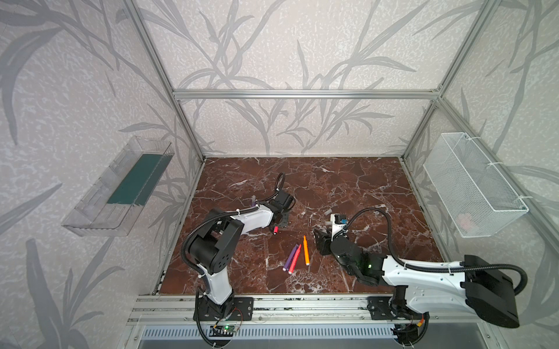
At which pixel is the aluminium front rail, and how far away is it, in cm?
(267, 309), 76.5 cm
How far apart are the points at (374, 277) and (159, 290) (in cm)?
77.1
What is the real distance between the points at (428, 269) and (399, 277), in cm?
7.5
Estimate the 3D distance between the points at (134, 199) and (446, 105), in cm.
120.7
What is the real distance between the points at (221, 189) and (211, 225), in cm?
61.7
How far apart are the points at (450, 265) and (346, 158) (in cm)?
81.0
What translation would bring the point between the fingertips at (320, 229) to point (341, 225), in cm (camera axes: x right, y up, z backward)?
5.4, 4.4, 11.3
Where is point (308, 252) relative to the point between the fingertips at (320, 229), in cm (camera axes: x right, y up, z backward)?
-4.3, -11.0, -6.5
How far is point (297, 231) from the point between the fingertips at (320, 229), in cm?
16.3
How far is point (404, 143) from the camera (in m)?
1.223
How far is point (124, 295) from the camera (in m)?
0.725
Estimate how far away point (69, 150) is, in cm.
54.4
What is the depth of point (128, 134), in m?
0.743
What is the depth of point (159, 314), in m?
0.756
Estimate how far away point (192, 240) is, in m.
0.502
